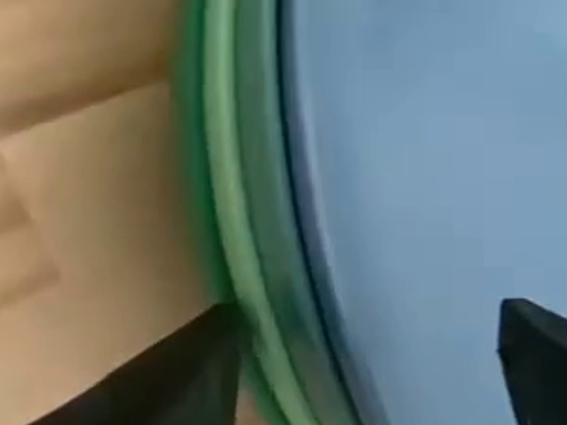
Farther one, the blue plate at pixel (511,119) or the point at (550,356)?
The blue plate at pixel (511,119).
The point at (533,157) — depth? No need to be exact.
19 cm.
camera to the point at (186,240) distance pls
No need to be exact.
15 cm.
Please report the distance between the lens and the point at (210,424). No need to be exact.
9 cm.
